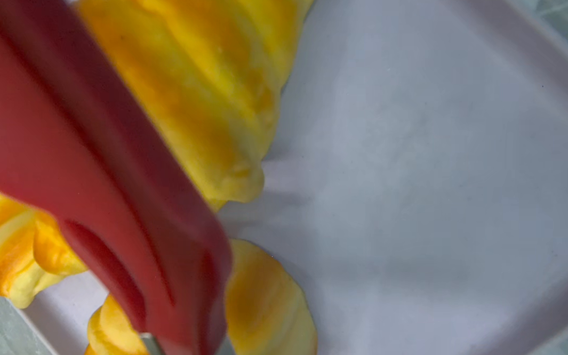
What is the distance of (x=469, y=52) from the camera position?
142 millimetres

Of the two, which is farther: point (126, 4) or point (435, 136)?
point (435, 136)

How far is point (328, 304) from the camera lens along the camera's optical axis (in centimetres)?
14.8

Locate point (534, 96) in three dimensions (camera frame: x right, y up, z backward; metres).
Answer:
(0.084, 0.024, -0.140)

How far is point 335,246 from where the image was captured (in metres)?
0.147

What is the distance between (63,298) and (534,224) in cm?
20.6

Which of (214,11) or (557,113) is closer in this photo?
(214,11)

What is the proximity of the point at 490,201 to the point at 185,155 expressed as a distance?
0.363ft

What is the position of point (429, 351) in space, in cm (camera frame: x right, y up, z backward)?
(5.6, -6.5, -14.3)

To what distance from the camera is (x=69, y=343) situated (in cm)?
16.2

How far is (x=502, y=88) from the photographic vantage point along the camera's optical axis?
14.1 cm

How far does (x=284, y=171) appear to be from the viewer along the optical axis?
0.490 ft

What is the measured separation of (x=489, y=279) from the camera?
141 mm

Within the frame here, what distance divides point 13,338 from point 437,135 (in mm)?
227

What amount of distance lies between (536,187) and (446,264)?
0.038 m

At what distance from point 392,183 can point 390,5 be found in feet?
0.196

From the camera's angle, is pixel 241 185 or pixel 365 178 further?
pixel 365 178

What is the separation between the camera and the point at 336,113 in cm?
14.7

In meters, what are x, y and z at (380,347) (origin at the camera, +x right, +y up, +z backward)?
(0.038, -0.065, -0.146)

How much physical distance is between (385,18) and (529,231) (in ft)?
0.289

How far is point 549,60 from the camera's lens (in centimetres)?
13.5
